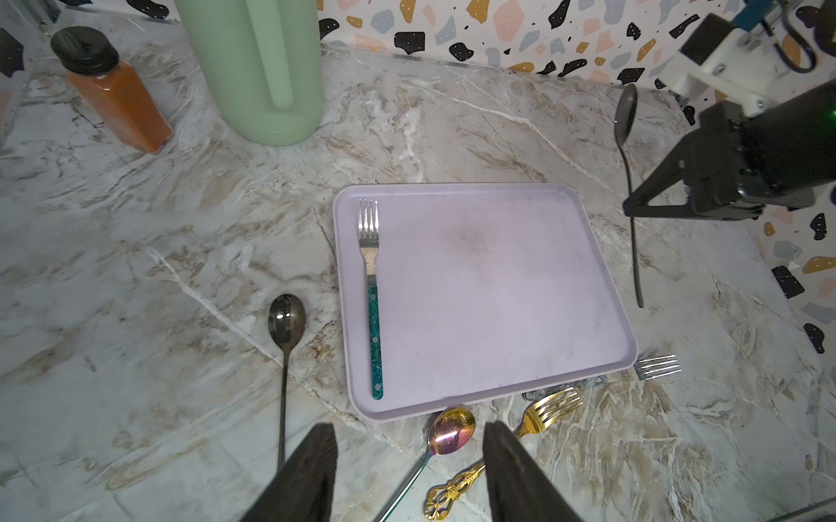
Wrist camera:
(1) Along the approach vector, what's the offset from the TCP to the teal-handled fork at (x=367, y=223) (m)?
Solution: 0.290 metres
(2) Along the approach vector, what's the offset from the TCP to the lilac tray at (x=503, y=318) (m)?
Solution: 0.240 metres
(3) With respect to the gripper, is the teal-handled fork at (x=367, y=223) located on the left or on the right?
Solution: Left
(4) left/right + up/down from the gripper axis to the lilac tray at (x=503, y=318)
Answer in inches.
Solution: Right 4.5 inches; down 5.1 inches
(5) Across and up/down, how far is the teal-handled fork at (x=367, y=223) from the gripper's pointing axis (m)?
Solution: Left 0.058 metres; down 0.030 metres
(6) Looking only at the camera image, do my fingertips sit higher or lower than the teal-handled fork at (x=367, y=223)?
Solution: Lower
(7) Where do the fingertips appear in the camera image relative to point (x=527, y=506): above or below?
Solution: Above
